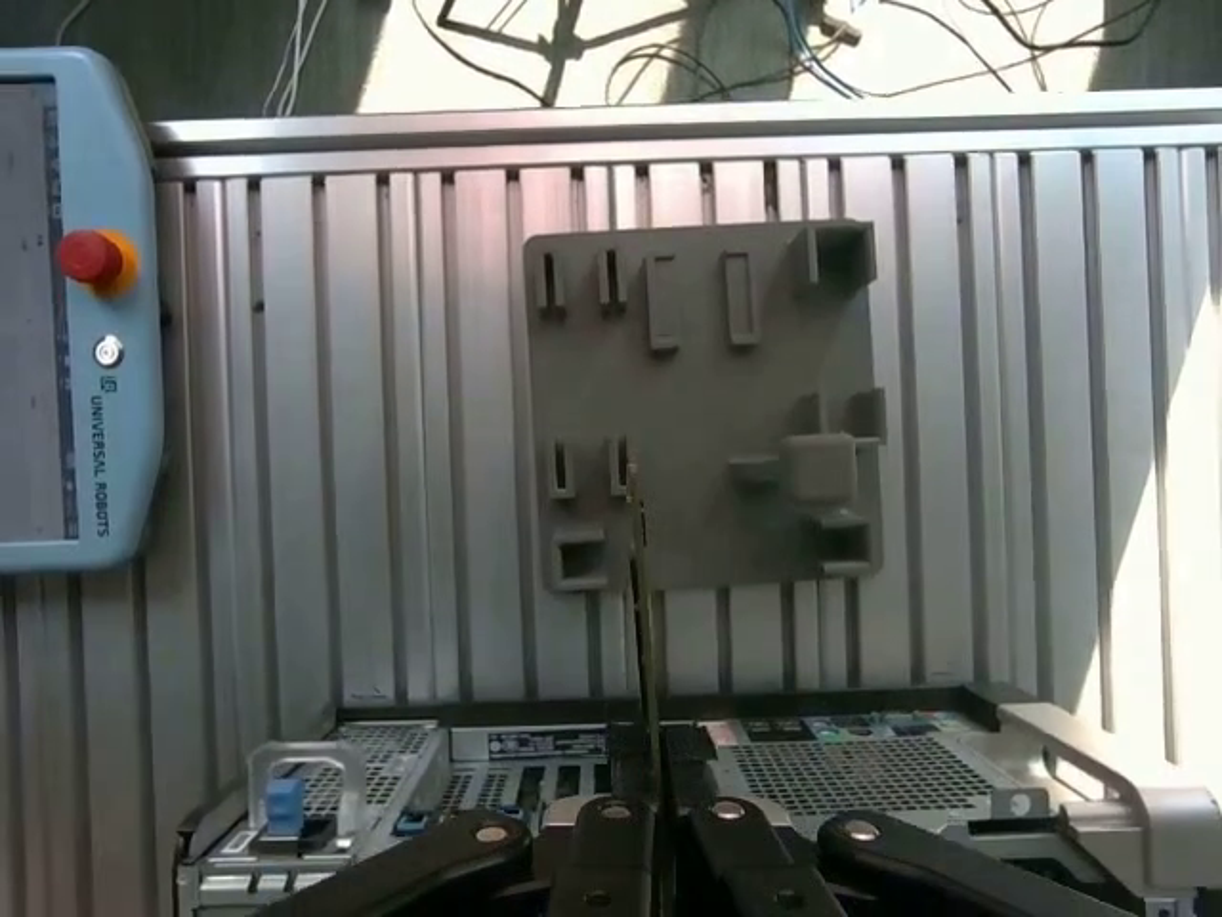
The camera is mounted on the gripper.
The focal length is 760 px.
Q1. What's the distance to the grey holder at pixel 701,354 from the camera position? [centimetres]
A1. 45.6

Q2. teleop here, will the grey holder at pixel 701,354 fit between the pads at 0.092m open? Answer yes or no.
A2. No

